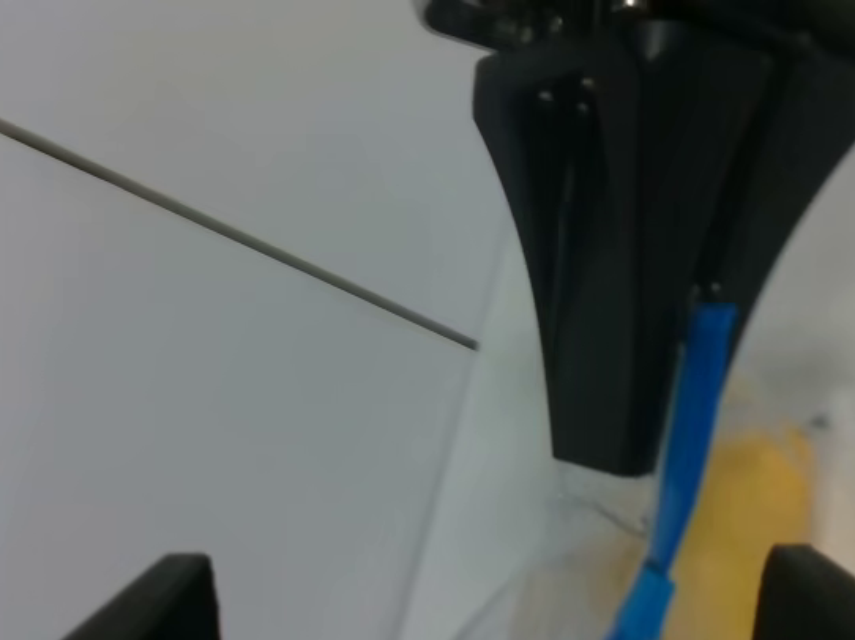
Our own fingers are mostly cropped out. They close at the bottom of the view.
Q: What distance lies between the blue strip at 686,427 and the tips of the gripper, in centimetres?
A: Distance is 5.8cm.
